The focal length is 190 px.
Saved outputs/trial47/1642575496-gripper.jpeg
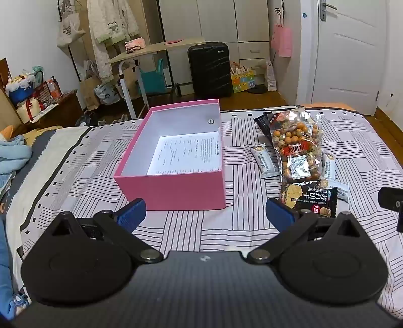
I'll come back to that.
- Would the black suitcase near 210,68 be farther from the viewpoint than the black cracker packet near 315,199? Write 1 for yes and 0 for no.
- 1
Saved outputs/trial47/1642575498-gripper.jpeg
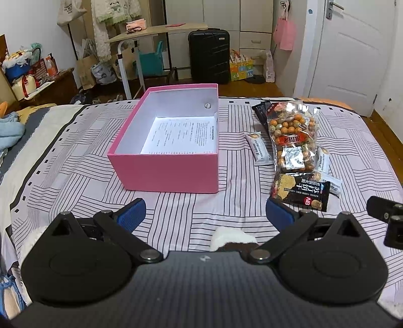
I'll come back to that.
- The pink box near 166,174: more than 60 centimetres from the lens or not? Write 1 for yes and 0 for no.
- 0
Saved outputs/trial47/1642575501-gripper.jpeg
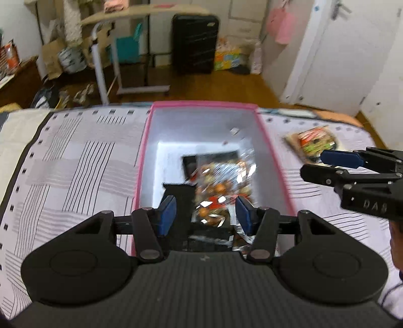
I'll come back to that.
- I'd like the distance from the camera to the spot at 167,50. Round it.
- around 142 centimetres
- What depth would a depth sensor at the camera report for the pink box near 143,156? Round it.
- around 26 centimetres
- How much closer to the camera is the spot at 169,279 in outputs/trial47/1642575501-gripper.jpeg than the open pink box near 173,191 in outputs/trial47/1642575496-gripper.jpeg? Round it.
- 28 centimetres
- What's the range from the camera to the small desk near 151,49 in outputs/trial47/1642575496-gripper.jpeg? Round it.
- around 92 centimetres
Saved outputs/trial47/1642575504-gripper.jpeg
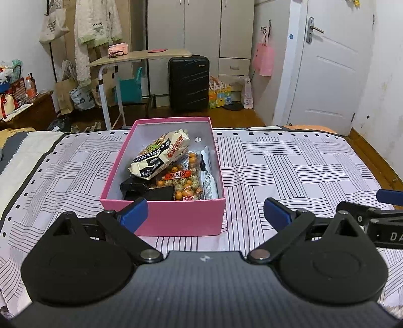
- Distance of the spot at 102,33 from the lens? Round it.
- around 106 centimetres
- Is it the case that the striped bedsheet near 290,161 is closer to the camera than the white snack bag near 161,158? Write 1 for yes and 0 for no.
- 0
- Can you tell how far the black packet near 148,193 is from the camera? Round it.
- around 34 centimetres
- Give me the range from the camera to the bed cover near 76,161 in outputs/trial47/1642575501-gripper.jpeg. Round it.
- around 35 centimetres
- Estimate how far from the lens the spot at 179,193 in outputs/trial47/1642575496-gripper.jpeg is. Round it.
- around 33 centimetres
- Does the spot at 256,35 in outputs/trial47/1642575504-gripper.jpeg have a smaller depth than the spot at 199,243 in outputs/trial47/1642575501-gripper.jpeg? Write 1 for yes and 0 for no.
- 0
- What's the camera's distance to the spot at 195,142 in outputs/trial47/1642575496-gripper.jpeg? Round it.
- around 54 centimetres
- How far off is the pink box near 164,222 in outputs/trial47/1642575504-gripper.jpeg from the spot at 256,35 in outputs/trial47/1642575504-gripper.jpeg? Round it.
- around 184 centimetres
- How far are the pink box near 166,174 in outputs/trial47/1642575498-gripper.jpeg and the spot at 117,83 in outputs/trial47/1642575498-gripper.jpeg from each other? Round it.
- around 165 centimetres
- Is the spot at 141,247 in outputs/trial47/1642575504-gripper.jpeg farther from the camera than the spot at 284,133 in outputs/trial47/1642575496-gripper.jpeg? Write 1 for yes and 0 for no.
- 0
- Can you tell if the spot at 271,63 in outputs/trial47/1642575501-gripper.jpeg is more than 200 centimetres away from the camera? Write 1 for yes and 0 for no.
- 0
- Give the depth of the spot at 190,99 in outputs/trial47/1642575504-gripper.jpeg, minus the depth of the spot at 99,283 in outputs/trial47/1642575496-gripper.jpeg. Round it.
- 160 centimetres
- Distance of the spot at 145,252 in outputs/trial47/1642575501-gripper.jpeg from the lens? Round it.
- around 6 centimetres
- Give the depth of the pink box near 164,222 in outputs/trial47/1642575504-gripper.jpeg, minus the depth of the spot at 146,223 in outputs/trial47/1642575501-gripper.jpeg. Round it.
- 21 centimetres
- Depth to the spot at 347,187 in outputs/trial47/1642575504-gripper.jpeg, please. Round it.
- around 41 centimetres
